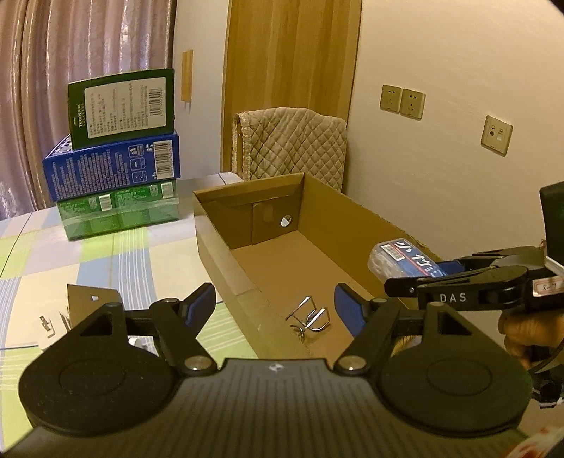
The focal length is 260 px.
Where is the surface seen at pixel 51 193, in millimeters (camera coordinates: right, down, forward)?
(-430, -58, 365)

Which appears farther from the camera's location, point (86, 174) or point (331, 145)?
point (331, 145)

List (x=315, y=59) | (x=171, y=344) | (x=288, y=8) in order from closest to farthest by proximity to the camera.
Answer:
1. (x=171, y=344)
2. (x=288, y=8)
3. (x=315, y=59)

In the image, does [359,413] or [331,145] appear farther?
[331,145]

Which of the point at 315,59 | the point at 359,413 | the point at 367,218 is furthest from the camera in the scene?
the point at 315,59

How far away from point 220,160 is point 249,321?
590 millimetres

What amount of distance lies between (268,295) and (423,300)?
0.849 feet

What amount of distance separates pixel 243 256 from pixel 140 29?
136.0 centimetres

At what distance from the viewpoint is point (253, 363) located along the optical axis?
2.37 inches

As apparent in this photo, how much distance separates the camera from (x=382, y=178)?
2.891 feet

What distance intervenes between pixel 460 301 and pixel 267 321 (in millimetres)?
160

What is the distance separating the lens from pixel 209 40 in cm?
66.8

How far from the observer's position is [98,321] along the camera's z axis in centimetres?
7.3

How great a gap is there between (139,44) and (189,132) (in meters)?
0.669

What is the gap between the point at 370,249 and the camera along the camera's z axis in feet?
1.251

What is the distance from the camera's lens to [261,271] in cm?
43.4

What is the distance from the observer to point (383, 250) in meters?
0.256

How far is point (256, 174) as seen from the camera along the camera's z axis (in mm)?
764

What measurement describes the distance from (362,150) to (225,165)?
50.6 centimetres

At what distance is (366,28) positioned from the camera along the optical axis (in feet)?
2.375

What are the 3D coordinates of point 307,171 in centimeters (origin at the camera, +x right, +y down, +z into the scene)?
(10.0, -17.2, 85.4)

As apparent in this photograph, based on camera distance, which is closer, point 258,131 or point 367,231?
point 367,231

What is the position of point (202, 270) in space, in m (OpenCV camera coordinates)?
(-0.124, 0.078, 0.425)
